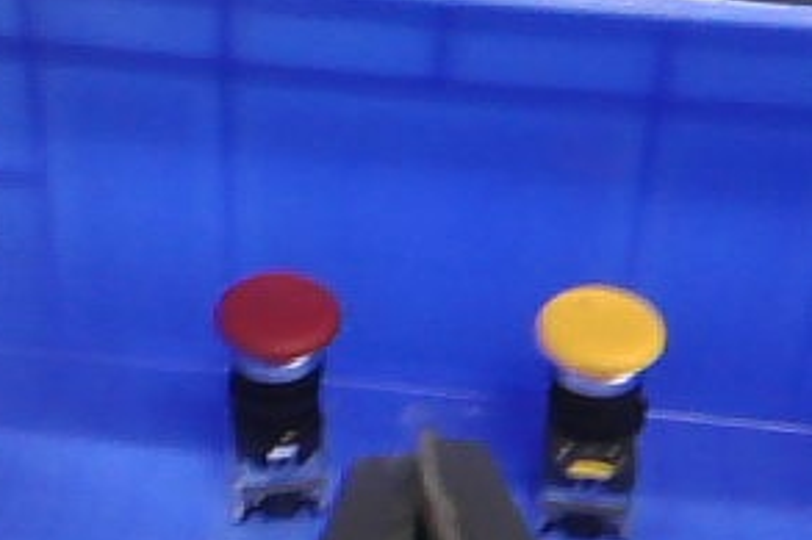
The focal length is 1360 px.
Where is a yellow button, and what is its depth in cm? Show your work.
Position in the image: (602, 330)
Opposite edges: (539, 333), (666, 333)
Span in the image = 666 - 539 = 127 px
True span ≈ 3.8 cm
Distance = focal length · true span / span in the image = 1360 · 3.8 / 127 = 40.7 cm
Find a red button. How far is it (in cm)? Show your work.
Position in the image: (275, 317)
Opposite edges: (217, 318), (339, 318)
Span in the image = 339 - 217 = 122 px
True span ≈ 3.7 cm
Distance = focal length · true span / span in the image = 1360 · 3.7 / 122 = 41.2 cm
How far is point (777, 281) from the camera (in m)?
0.461
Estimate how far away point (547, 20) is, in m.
0.421
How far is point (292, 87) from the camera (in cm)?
44.0
